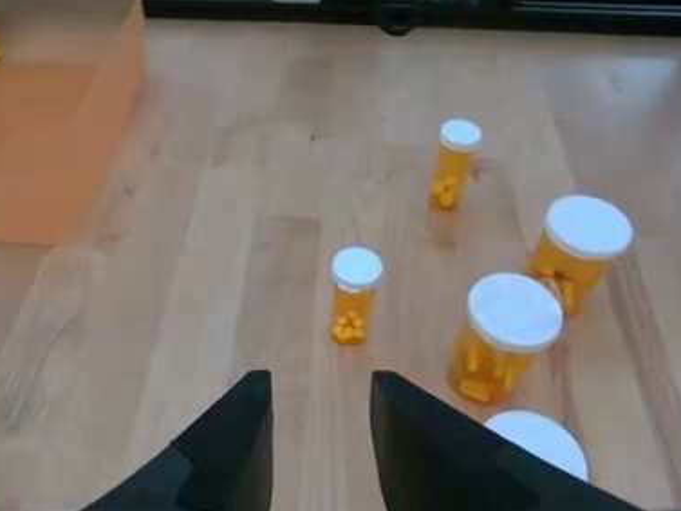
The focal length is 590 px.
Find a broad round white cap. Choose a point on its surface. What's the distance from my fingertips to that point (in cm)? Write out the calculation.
Where the fingertips would meet: pixel (324, 400), depth ≈ 11.0 cm
Broad round white cap: pixel (512, 304), depth ≈ 28.6 cm
Forward = object depth − fingertip depth = 28.6 − 11.0 = 17.6 cm
Right of the fingertips ≈ 10.9 cm
Down from the fingertips ≈ -1.6 cm
Total distance = √(forward² + right² + down²) = √(17.6² + 10.9² + (-1.6)²) = 20.8 cm
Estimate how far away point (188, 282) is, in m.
0.385
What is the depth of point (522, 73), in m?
0.530
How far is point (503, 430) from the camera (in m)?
0.246
